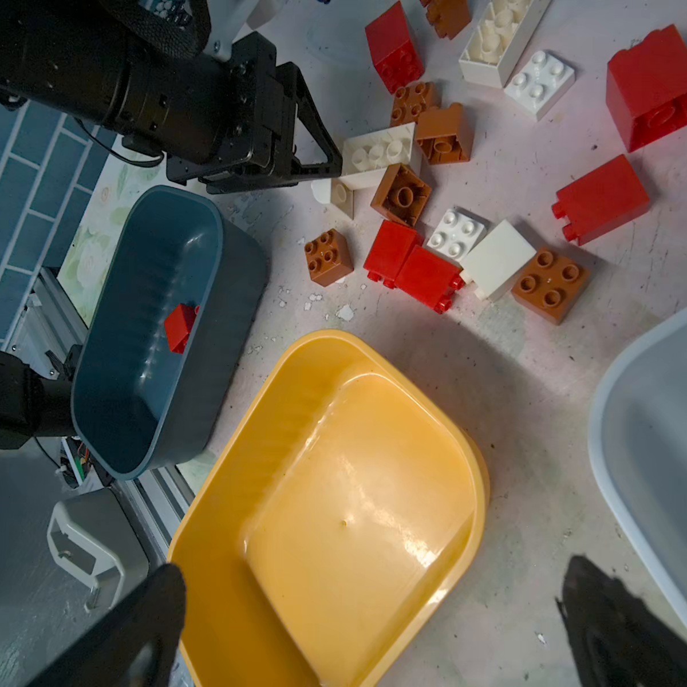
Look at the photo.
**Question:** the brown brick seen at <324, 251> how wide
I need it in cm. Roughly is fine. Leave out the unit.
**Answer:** 4

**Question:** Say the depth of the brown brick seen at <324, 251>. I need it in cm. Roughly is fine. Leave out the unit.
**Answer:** 31

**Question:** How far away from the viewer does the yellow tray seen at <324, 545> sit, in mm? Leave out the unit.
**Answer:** 299

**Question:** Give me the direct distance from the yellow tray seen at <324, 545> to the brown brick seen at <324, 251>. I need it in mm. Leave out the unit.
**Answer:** 215

